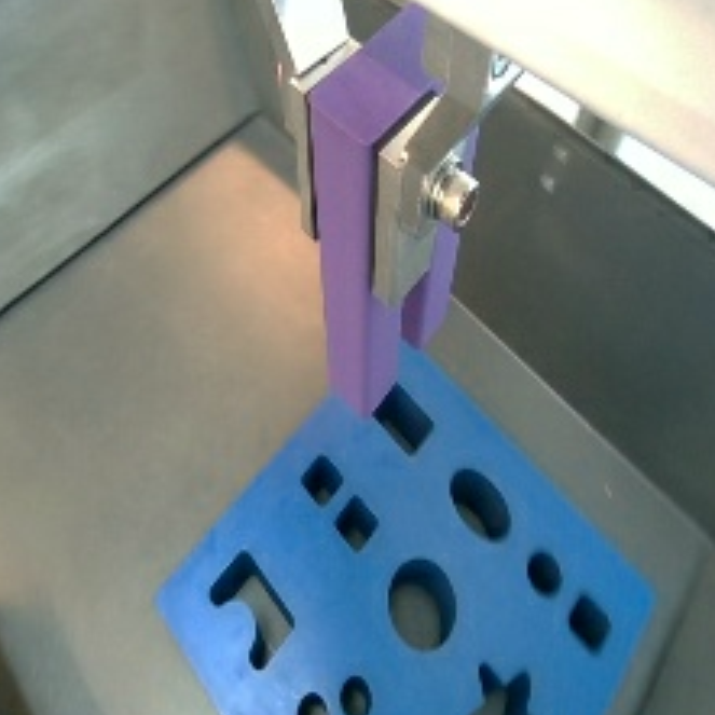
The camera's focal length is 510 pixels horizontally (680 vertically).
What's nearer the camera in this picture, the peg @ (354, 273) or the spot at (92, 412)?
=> The peg @ (354, 273), it seems.
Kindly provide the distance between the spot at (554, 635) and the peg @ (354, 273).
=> Roughly 0.260m in a straight line.
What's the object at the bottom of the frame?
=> A blue board with shaped holes
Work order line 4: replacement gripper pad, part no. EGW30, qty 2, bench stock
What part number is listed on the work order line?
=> The part number is EGW30.
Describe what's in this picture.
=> A metal gripper holds a purple two-pronged piece above a blue board with variously shaped cutouts, inside a gray metal enclosure.
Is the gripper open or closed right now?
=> It's closed on the purple piece.
